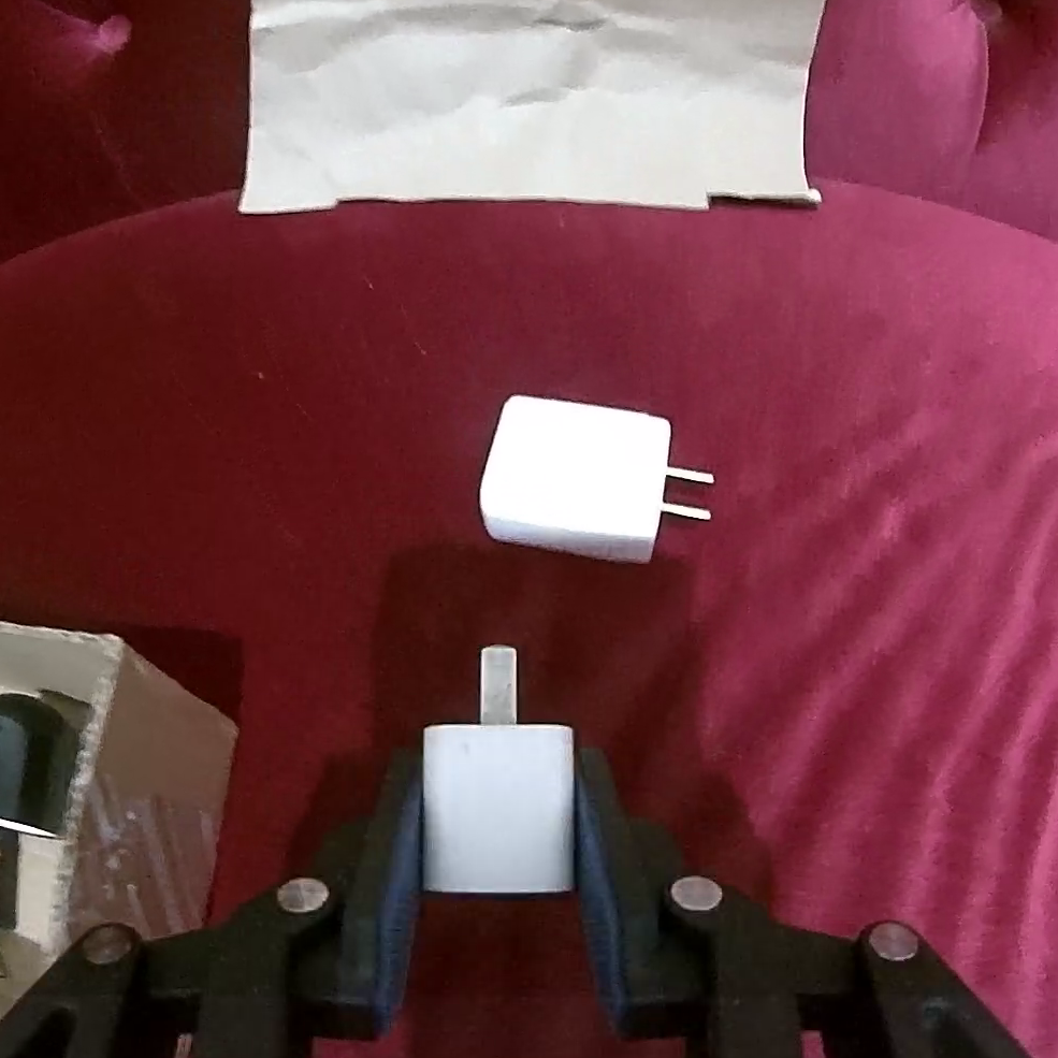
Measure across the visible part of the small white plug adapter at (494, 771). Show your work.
Physical size ≈ 2.6 cm
Edge pixels: (422, 771), (575, 771)
Apparent size = 575 − 422 = 153 px
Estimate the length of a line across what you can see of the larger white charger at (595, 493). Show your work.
Physical size ≈ 4.6 cm
Edge pixels: (585, 555), (611, 407)
Apparent size = √((611 − 585)² + (555 − 407)²) = 150 px
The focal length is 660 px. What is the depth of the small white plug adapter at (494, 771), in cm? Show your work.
Distance from the camera = focal length × physical size ÷ apparent size = 660 × 2.6 ÷ 153 = 11.2 cm
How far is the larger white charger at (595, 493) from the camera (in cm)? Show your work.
Distance from the camera = focal length × physical size ÷ apparent size = 660 × 4.6 ÷ 150 = 20.2 cm
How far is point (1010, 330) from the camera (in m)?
0.236
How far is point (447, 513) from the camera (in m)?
0.213
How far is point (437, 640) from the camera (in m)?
0.196
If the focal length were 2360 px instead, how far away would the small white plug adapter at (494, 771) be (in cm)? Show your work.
Distance from the camera = focal length × physical size ÷ apparent size = 2360 × 2.6 ÷ 153 = 40.1 cm
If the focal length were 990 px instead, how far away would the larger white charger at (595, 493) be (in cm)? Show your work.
Distance from the camera = focal length × physical size ÷ apparent size = 990 × 4.6 ÷ 150 = 30.4 cm
